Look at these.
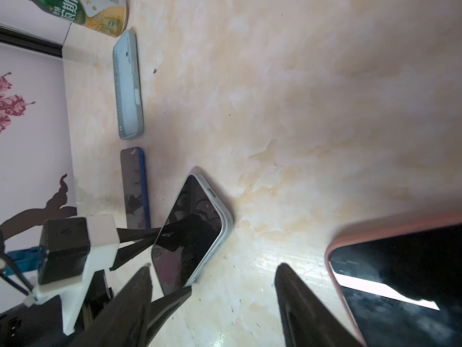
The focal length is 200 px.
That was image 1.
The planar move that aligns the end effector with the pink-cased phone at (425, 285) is ten centimetres right and zero centimetres down.
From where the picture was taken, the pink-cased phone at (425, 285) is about ten centimetres away.
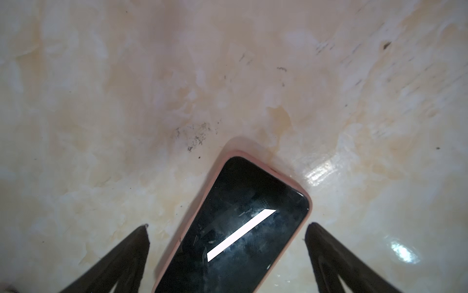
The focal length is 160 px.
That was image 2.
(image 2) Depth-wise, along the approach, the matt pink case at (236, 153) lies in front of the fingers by five centimetres.
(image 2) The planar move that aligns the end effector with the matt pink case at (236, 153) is one centimetre right and two centimetres up.
